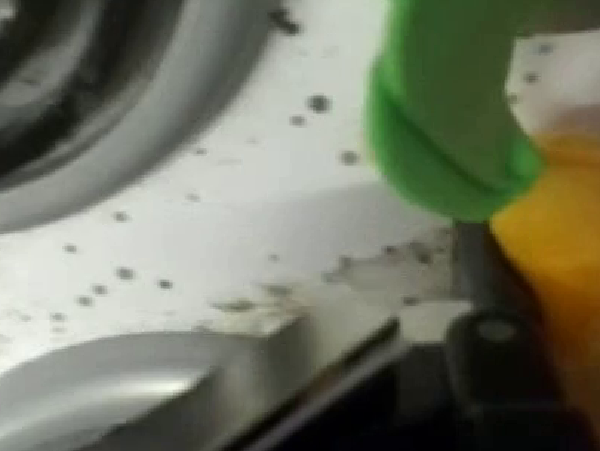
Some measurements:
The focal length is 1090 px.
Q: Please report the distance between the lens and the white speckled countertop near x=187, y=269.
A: roughly 8 inches
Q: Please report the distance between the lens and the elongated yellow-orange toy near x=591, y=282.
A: roughly 5 inches
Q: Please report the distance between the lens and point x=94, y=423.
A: roughly 9 inches
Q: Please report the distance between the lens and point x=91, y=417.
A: roughly 9 inches
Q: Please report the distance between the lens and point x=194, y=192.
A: roughly 8 inches
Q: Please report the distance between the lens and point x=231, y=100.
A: roughly 7 inches
